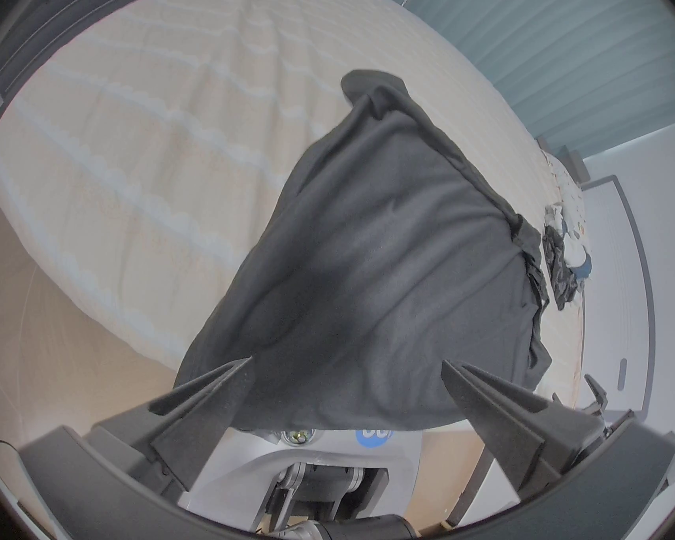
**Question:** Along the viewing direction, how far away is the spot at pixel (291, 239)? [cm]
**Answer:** Around 14.1 cm.

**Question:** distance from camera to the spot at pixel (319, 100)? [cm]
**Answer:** Around 18.6 cm.

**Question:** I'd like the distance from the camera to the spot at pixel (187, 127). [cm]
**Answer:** Around 12.8 cm.

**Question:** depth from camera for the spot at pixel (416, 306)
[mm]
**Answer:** Around 186 mm.

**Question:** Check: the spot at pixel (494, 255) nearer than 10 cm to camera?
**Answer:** No.

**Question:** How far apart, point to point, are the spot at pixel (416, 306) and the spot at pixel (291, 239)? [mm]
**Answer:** Around 129 mm.

